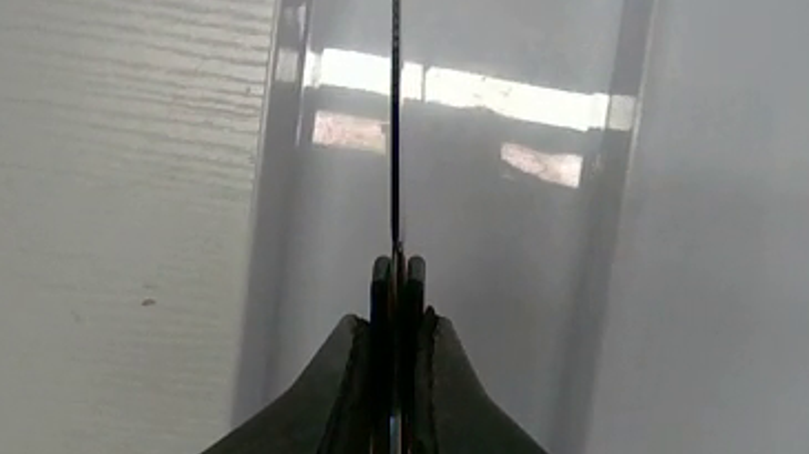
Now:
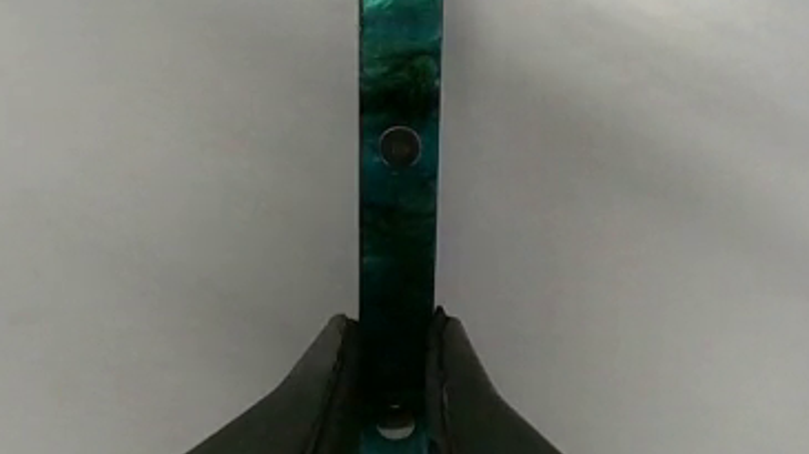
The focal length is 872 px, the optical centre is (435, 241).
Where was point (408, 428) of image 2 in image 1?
moved
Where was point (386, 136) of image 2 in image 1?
moved
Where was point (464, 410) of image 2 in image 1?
on the gripper
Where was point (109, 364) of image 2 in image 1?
out of view
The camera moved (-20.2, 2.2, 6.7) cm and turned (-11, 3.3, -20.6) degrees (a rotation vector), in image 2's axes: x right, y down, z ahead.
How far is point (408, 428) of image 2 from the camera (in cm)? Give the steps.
In image 1: it moved, so can't triangulate
Depth by eye ≈ 13.6 cm
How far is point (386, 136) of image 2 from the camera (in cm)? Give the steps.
In image 1: it moved, so can't triangulate
Depth by eye ≈ 12.2 cm
